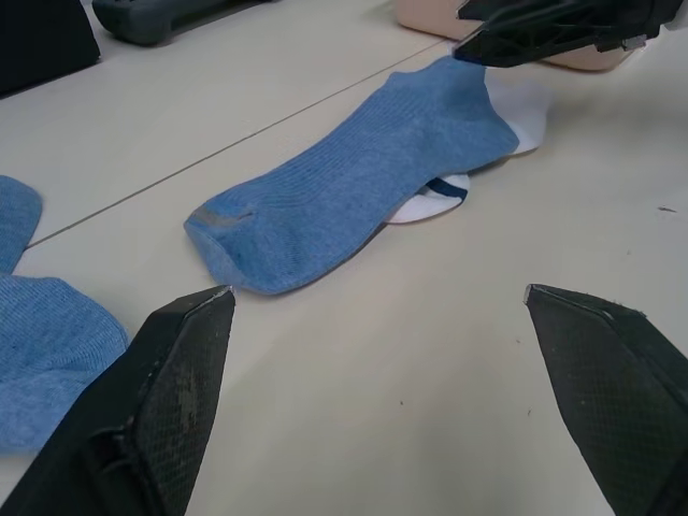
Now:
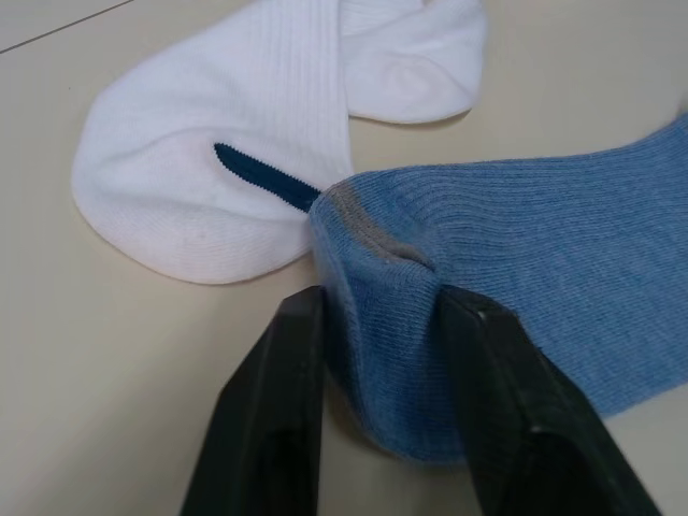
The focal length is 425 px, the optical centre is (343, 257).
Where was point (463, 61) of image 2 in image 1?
[536, 122]
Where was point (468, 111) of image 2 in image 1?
[538, 149]
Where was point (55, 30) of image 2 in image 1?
[290, 113]
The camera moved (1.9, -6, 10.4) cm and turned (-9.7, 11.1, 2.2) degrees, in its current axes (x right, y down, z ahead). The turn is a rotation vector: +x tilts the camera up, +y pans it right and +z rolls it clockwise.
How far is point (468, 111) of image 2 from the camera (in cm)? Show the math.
Match in image 1: (538, 149)
Lens distortion: small
With the camera's turn undone = (538, 149) rotated by (9.7, -11.1, -2.2) degrees = (448, 72)
Shift in y = 72 - 111 = -39 px
Pixels from centre = 72 - 257 = -185 px
Depth = (focal length * move down - pixels from centre * move ahead) / shift = (425 * (-6) - (-185) * 10.4) / (-39) = (-2550 - (-1924)) / (-39) = -626 / (-39) = 16.1 cm
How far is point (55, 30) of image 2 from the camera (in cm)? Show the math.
Match in image 1: (290, 113)
Lens distortion: small
With the camera's turn undone = (290, 113) rotated by (9.7, -11.1, -2.2) degrees = (187, 22)
Shift in x = 187 - 55 = 132 px
Pixels from centre = 187 - 343 = -156 px
Depth = (focal length * move right - pixels from centre * move ahead) / shift = (425 * 1.9 - (-156) * 10.4) / 132 = (807.5 - (-1622.4)) / 132 = 2429.9 / 132 = 18.4 cm
